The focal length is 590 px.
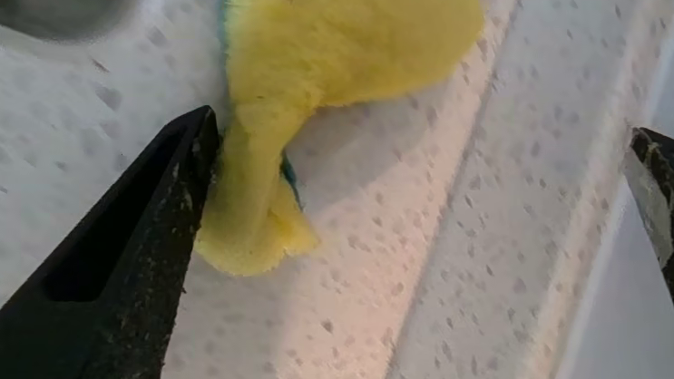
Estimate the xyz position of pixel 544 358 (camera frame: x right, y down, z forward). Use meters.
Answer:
(0.053, 0.043, 0.147)

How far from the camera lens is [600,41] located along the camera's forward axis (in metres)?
0.151

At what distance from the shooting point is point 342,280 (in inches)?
6.38

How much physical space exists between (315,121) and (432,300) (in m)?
0.063

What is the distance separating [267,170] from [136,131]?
0.029m

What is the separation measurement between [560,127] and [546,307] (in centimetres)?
4.8

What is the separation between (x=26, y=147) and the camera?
114 millimetres

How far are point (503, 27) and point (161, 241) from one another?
0.412 ft

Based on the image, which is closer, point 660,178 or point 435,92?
point 660,178

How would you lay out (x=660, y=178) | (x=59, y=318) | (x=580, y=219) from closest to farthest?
(x=59, y=318) < (x=660, y=178) < (x=580, y=219)

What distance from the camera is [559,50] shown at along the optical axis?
0.159 metres

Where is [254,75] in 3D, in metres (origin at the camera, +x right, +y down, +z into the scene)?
(-0.017, -0.023, 0.120)

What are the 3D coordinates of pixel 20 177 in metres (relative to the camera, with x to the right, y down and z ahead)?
(-0.060, -0.002, 0.114)

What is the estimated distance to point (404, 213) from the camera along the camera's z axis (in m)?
0.170

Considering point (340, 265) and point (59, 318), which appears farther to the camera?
point (340, 265)

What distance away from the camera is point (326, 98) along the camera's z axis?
131mm

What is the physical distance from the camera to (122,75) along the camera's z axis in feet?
0.399

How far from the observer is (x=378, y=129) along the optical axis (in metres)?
0.159

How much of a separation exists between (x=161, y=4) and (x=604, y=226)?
119 millimetres

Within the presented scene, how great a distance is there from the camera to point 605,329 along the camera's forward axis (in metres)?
0.144

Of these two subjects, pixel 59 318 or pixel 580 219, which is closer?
pixel 59 318

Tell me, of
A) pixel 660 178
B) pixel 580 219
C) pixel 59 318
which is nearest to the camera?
pixel 59 318

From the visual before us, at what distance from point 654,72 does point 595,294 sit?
0.197 ft
